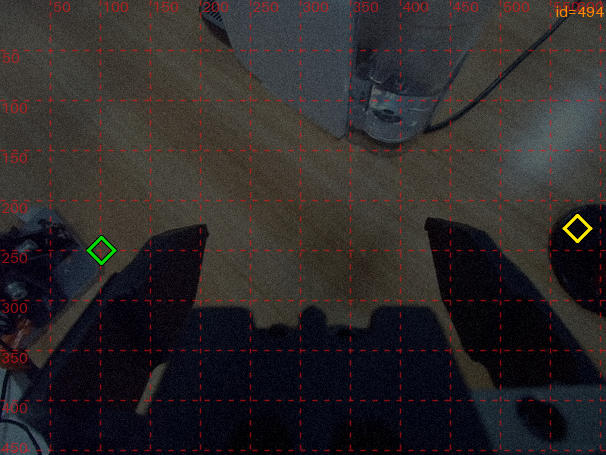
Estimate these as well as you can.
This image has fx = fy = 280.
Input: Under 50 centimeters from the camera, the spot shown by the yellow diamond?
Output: Yes
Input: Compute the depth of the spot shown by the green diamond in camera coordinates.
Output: 29.4 centimeters
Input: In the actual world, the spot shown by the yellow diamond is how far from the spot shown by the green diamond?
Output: 47.7 centimeters
